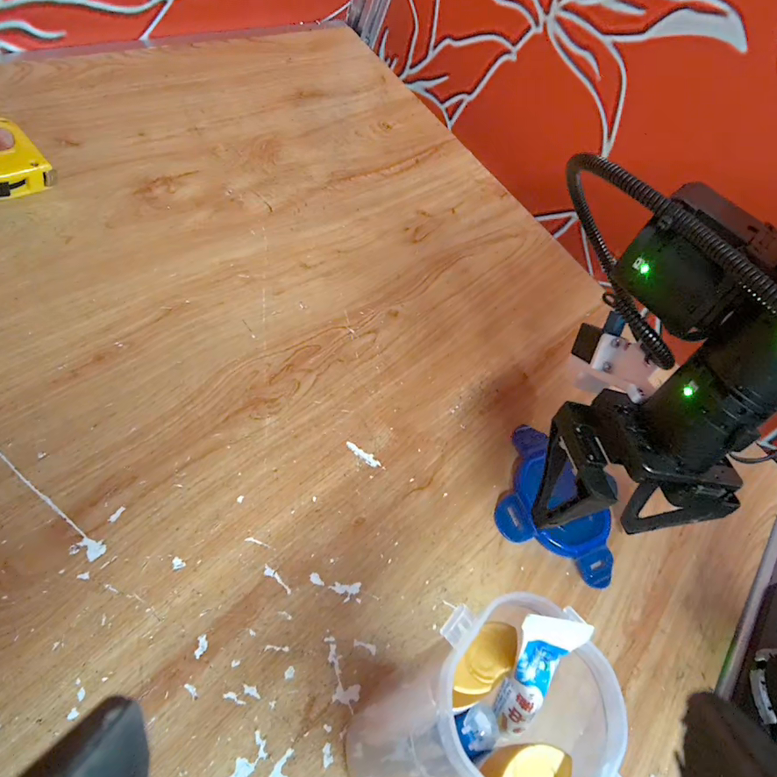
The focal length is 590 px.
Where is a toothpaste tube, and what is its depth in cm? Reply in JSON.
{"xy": [552, 637], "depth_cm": 24.3}
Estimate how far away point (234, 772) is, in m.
0.293
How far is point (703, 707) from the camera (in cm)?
8.9
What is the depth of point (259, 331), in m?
0.438
